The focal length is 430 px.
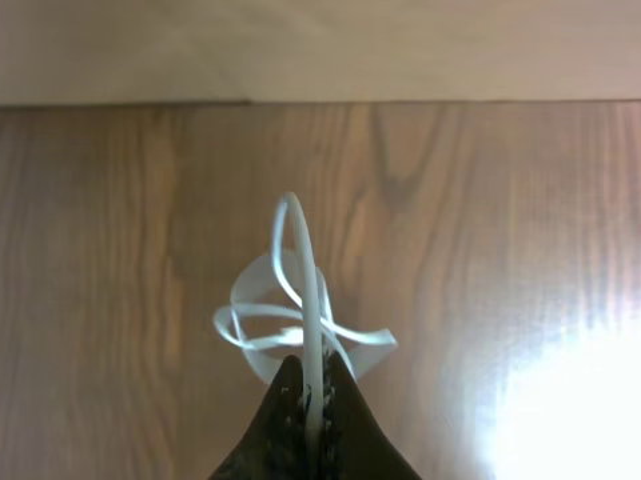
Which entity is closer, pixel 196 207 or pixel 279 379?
pixel 279 379

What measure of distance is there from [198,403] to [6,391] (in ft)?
0.758

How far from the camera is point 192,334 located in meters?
0.433

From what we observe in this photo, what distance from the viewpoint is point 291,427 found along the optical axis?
0.065m

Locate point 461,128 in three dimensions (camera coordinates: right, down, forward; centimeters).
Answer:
(12.7, -10.1, 39.6)

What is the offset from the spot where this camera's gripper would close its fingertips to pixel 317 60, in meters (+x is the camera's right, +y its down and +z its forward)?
(0.002, -0.165, 0.219)

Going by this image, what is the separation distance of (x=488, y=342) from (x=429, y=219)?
121 millimetres

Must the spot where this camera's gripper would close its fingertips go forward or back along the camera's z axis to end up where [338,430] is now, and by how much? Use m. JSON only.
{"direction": "back", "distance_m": 0.031}

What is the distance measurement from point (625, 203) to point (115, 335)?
49.8cm

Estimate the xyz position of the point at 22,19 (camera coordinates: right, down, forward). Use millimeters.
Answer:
(-192, -142, 266)

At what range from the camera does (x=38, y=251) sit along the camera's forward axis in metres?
0.460

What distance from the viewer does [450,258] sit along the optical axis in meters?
0.398

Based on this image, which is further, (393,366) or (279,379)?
(393,366)

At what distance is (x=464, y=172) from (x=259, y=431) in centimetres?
37.1

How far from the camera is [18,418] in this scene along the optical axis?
0.464 meters

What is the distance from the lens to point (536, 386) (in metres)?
0.387

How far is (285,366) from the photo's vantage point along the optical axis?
8.4 cm

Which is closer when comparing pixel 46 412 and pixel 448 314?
pixel 448 314

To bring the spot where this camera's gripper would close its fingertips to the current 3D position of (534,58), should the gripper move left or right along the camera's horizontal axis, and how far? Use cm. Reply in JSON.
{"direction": "right", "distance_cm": 14.9}

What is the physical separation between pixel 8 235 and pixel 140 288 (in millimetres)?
173

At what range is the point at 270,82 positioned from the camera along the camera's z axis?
36.4cm

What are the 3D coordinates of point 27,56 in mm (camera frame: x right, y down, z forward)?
(-228, -143, 323)

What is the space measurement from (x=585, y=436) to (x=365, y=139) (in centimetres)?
32.4

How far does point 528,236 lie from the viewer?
388 millimetres

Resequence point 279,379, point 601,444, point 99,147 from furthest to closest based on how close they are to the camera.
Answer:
1. point 99,147
2. point 601,444
3. point 279,379

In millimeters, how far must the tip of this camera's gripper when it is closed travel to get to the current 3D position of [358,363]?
327

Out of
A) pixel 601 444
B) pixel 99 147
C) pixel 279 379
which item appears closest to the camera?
pixel 279 379
